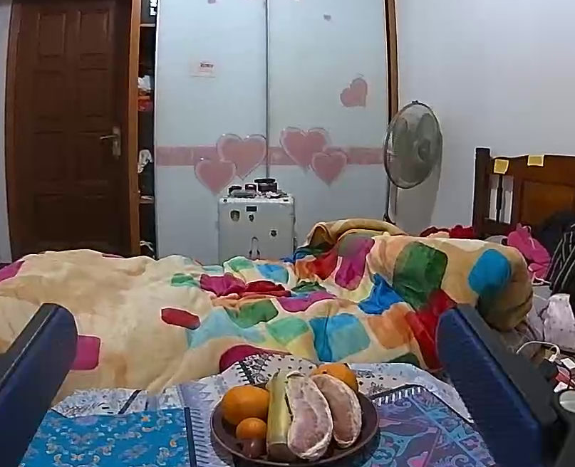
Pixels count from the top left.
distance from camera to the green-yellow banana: 0.44 meters.
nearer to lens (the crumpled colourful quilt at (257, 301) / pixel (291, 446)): Pixel (291, 446).
